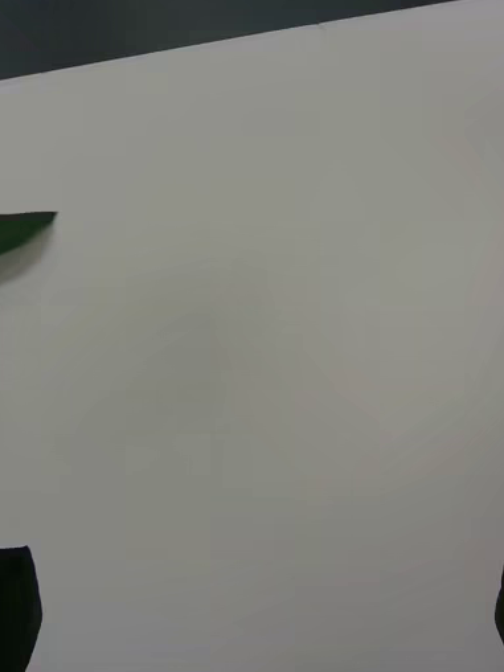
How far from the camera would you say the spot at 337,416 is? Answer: 334 millimeters.
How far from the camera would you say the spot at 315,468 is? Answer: 320 millimeters.
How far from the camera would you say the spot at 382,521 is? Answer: 313 millimeters.
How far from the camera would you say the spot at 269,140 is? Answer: 413 millimeters.
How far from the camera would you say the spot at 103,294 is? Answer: 343 millimeters.
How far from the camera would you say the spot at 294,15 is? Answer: 1645 millimeters.
